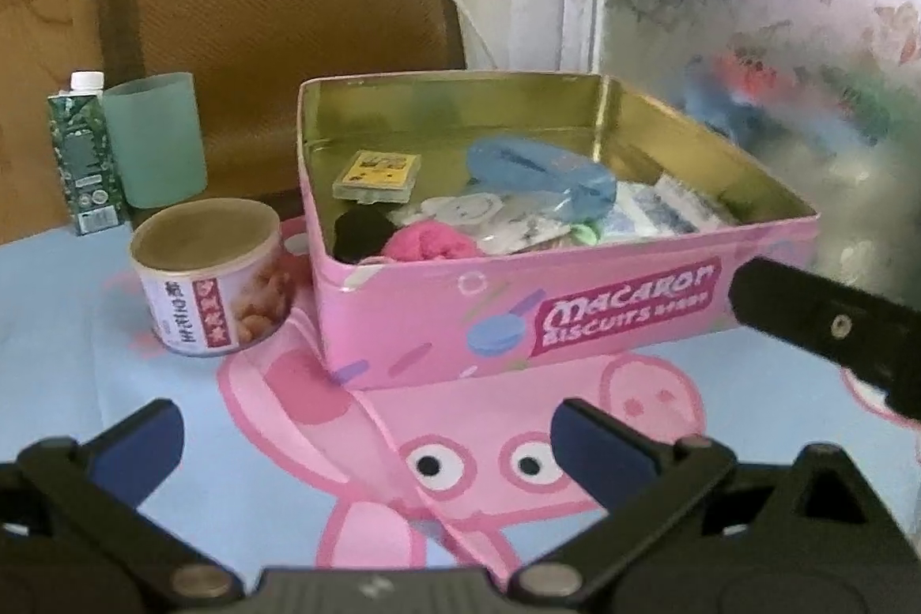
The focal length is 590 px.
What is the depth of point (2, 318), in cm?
32.3
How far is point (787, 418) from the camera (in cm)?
23.5
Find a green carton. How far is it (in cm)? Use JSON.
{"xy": [84, 160], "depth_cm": 41.3}
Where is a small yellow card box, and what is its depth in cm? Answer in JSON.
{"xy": [378, 175], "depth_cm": 42.1}
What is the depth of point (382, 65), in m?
0.559
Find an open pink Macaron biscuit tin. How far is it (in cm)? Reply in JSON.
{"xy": [590, 314], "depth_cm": 26.6}
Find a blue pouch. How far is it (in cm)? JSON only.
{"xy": [542, 172], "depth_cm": 37.7}
